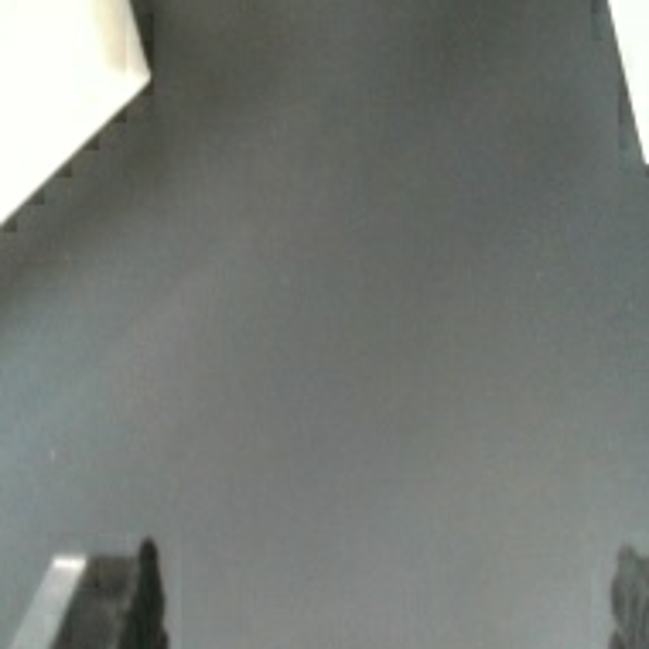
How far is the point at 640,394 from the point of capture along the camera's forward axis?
0.158 meters

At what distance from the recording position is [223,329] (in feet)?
0.556

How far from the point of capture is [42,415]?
7.03 inches

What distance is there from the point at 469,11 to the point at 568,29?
1.10 inches

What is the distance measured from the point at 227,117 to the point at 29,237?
0.066 meters

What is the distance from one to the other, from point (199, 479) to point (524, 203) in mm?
111

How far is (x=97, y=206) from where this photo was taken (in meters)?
0.169

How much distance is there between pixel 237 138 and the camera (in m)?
0.163

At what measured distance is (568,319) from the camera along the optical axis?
15.8 cm

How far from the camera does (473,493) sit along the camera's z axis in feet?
0.548

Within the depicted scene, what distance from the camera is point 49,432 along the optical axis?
0.587ft

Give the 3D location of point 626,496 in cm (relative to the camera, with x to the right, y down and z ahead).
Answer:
(9.2, 3.0, 16.2)

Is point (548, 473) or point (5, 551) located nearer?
point (548, 473)

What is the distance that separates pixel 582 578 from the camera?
0.166 meters

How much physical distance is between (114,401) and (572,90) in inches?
5.86

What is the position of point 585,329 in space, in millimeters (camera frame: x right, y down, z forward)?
(78, 1, 158)

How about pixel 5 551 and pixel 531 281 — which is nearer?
pixel 531 281

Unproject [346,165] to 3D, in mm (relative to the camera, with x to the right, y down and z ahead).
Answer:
(7, -27, 160)

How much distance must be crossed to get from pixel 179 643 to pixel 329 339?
77 mm

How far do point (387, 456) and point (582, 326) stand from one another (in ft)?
0.205
